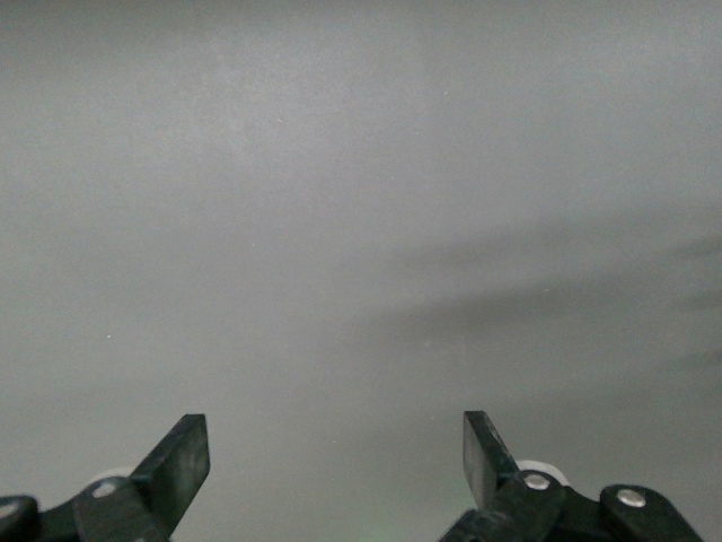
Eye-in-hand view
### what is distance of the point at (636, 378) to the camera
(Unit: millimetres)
550 millimetres.

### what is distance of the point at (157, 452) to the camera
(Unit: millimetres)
123 millimetres.

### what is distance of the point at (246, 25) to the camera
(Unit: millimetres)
451 millimetres.

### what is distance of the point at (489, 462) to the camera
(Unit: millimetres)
119 millimetres.

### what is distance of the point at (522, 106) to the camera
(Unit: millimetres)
468 millimetres.

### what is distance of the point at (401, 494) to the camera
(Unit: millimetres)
599 millimetres.

